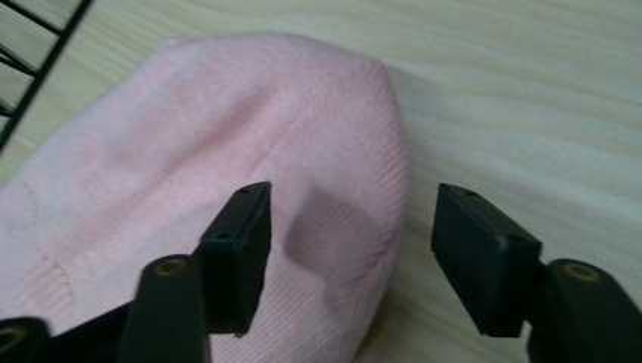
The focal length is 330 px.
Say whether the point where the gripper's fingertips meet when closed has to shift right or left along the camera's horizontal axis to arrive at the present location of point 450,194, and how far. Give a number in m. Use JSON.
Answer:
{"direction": "right", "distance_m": 0.026}

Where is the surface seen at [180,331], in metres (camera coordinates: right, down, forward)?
(-0.021, 0.023, 0.049)

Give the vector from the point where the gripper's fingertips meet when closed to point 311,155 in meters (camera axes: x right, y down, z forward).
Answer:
(-0.012, -0.016, 0.003)

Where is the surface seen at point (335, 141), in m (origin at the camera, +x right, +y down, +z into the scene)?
(0.005, -0.014, 0.112)

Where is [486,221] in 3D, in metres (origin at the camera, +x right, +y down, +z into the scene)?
(0.037, 0.009, 0.073)

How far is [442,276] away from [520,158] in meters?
0.054

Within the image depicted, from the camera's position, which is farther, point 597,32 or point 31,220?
point 31,220

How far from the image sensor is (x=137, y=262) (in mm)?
138

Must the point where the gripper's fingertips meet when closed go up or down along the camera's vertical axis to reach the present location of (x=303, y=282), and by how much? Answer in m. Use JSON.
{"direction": "down", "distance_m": 0.026}

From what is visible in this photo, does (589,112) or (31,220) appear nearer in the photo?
(589,112)

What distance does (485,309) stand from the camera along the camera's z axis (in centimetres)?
7.3

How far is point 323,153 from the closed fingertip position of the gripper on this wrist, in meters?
0.018

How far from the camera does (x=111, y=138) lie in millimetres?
140

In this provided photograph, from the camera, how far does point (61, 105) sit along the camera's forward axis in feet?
0.678

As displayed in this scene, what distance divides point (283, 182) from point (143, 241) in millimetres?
72

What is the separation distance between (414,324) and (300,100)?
0.312 feet

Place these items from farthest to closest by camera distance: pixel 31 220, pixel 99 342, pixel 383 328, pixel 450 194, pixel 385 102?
pixel 31 220, pixel 383 328, pixel 385 102, pixel 450 194, pixel 99 342

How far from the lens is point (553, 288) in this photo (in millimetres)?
61

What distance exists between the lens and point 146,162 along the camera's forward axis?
14.1 centimetres

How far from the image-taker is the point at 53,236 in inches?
5.89

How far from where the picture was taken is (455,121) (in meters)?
0.135

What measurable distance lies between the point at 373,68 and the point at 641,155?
99 millimetres

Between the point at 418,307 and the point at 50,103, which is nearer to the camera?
the point at 418,307

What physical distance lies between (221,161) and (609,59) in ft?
0.507

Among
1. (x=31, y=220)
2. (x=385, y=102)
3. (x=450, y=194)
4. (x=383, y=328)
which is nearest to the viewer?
(x=450, y=194)

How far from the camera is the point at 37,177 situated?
16.0cm
